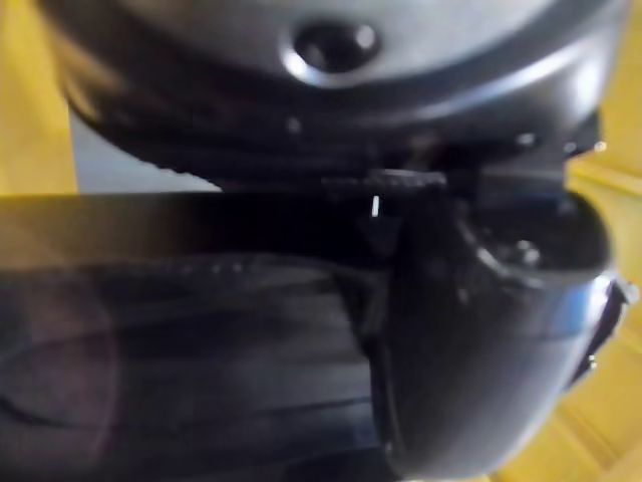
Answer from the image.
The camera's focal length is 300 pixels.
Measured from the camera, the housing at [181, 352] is 6.4 cm away.
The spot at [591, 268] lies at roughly 3.8 cm from the camera.
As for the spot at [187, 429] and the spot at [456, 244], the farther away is the spot at [187, 429].
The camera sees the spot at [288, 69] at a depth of 5.1 cm.
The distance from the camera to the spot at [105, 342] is 6.3 cm.
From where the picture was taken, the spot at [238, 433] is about 8.0 cm away.
